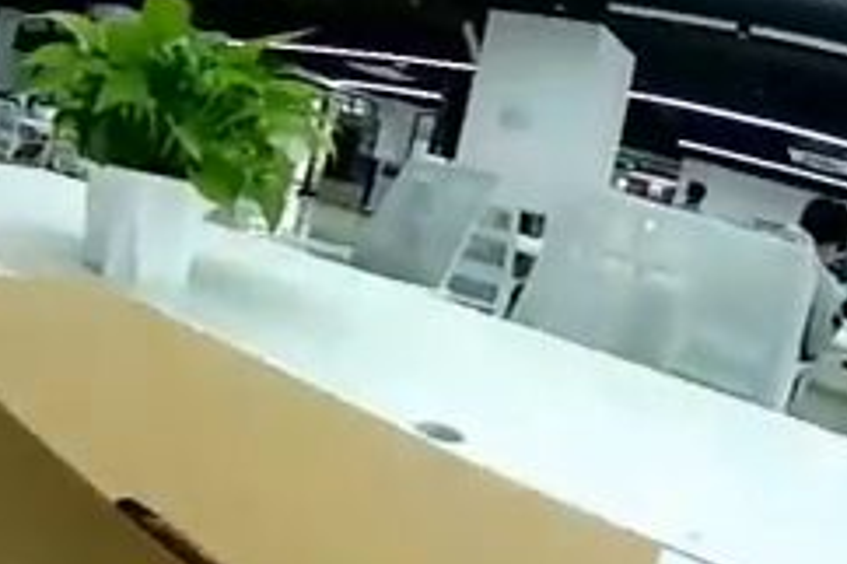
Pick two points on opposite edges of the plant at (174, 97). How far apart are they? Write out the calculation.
Real span: about 16.7 cm
Endpoints: (148, 169), (199, 31)
Apparent span = sqrt((199 - 148)^2 + (169 - 31)^2) = 147 px
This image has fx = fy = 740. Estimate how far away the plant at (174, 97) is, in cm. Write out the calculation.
Depth = focal length * real span / apparent span = 740 * 16.7 / 147 = 84.1 cm
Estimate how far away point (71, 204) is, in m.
1.350
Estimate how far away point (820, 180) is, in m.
4.544
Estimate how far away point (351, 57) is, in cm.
517.7
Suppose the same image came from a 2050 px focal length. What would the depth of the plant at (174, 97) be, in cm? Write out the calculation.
Depth = focal length * real span / apparent span = 2050 * 16.7 / 147 = 232.9 cm
